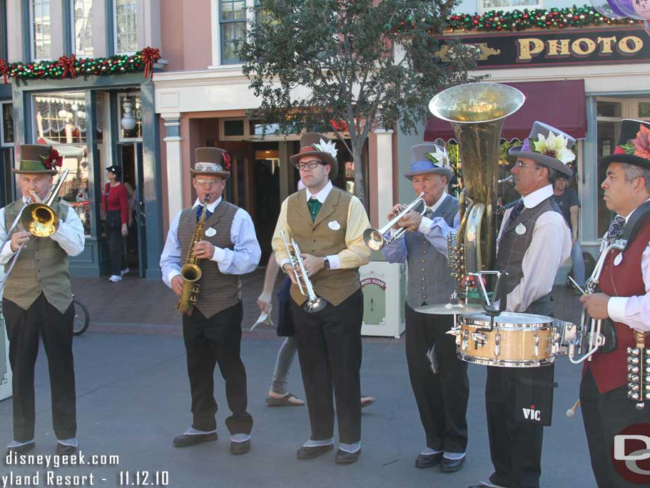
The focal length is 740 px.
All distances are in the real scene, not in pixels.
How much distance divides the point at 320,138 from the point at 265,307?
1302mm

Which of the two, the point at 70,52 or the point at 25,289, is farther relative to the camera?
the point at 70,52

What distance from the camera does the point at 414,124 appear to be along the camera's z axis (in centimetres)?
1021

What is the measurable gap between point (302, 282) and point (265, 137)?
9.75m

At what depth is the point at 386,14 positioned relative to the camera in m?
9.34

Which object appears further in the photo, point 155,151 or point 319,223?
point 155,151

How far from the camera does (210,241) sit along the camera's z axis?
5124mm

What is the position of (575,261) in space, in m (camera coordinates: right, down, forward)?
(3.75, 0.27, 11.10)

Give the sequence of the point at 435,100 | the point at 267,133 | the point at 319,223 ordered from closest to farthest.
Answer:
the point at 435,100 < the point at 319,223 < the point at 267,133

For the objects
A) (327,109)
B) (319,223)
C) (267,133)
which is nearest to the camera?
(319,223)

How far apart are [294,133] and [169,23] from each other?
16.8ft

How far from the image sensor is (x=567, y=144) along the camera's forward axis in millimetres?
4180

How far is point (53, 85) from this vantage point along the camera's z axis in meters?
14.2

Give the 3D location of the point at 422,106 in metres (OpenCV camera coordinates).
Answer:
(1.30, -1.83, 9.88)

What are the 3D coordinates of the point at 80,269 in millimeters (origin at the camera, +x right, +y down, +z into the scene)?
(-4780, 502, 14362)

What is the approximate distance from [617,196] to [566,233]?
2.20 feet

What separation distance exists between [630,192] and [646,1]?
3661mm

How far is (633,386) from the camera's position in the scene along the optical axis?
10.8 feet

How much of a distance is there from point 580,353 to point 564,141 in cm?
123

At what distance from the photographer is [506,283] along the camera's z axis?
12.7 feet

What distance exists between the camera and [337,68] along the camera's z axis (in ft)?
31.2

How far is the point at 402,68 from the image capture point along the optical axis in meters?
9.55

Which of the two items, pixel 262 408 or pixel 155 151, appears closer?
pixel 262 408
